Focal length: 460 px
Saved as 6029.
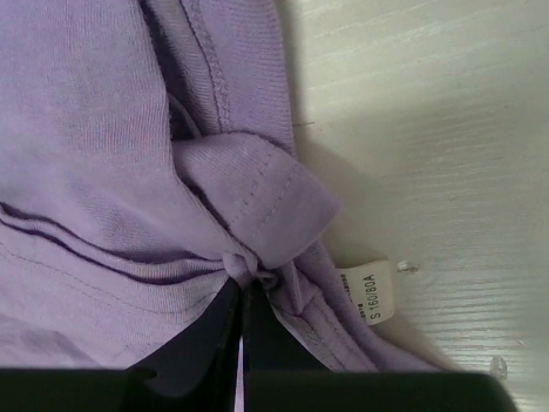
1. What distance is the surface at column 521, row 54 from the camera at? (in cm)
around 8.1 centimeters
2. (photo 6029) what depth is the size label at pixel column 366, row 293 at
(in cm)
around 13.3 centimeters
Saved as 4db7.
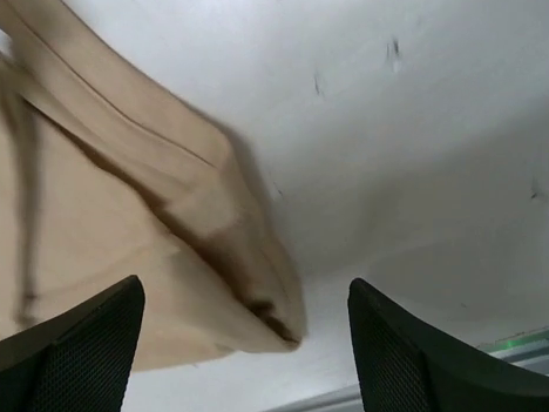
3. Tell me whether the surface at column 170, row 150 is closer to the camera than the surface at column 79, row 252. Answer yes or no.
yes
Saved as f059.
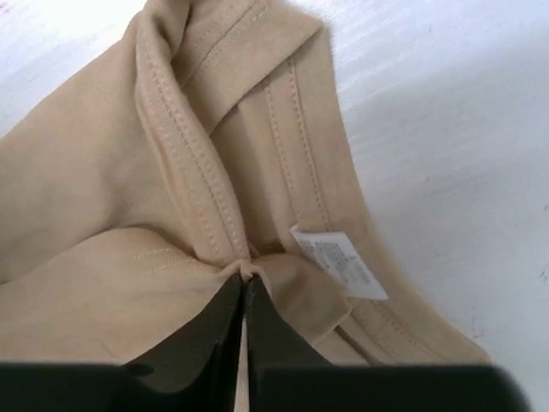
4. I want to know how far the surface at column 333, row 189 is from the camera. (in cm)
around 16.6 centimeters
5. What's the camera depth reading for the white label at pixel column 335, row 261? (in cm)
around 15.8 centimeters
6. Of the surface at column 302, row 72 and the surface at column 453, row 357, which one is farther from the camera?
the surface at column 453, row 357
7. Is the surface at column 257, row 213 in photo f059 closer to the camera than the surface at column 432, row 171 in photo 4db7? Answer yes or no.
no
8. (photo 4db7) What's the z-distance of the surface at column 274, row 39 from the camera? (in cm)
around 12.1 centimeters
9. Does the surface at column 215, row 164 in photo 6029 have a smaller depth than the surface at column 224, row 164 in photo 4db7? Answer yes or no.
yes
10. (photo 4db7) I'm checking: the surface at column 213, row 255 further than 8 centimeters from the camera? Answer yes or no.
yes
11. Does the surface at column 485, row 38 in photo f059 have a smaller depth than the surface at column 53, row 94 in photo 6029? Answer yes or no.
no
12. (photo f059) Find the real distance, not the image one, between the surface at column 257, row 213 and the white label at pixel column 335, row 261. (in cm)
around 3.3 centimeters
